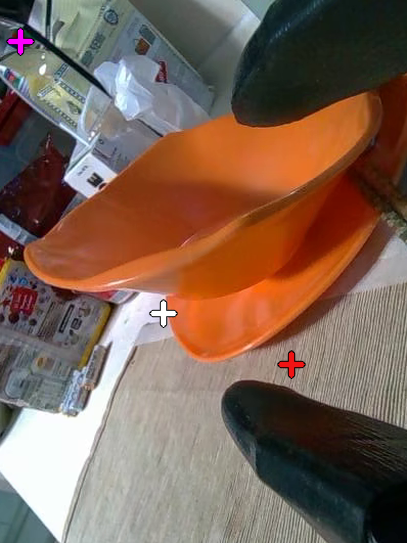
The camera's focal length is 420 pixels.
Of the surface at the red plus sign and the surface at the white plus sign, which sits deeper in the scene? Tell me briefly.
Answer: Probably the surface at the white plus sign.
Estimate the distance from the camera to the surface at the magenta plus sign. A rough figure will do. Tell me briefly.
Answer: 50 centimetres or so.
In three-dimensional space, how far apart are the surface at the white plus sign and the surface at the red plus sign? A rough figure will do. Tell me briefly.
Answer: About 18 centimetres apart.
